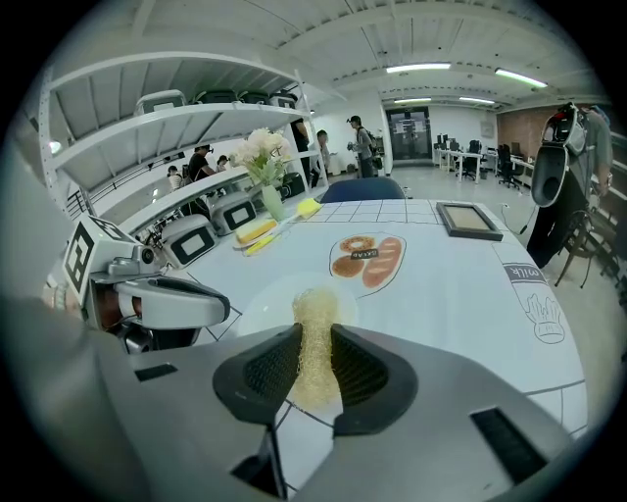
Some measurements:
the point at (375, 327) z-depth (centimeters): 14.2
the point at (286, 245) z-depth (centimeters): 34.5
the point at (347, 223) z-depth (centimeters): 36.2
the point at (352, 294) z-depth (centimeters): 17.5
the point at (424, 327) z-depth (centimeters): 12.4
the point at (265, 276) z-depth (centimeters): 26.4
